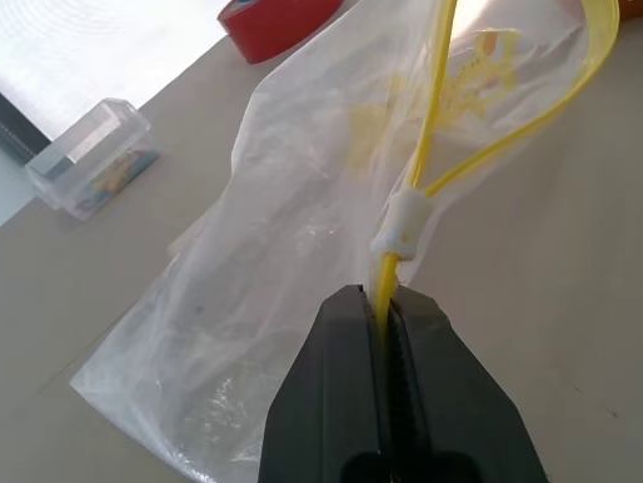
The distance from the camera to the spot at pixel (118, 210) exceeds that to the spot at pixel (99, 328) by 5.4 inches.
The estimated depth of the spot at pixel (205, 56) from the camera is 26.3 inches.
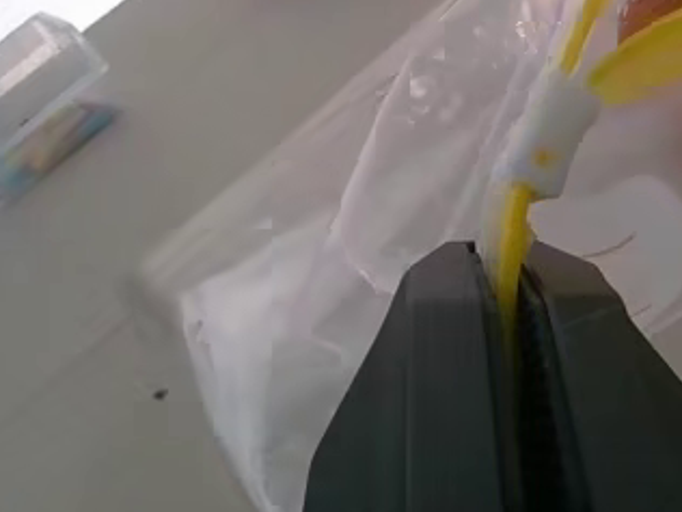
The distance from the camera to the spot at pixel (191, 502) exceeds that to the spot at pixel (534, 169) by 5.1 inches.
The estimated depth of the spot at pixel (33, 173) from the camera is 18.7 inches.
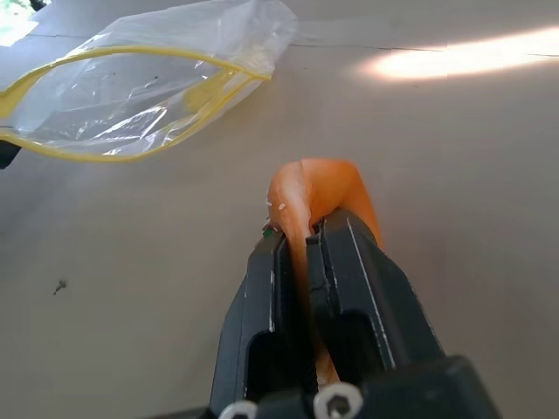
The distance from the camera to the spot at pixel (299, 204) exceeds that to the spot at pixel (339, 366) by 0.9 inches.
The estimated depth of the spot at pixel (259, 80) from the camera is 8.4 inches.
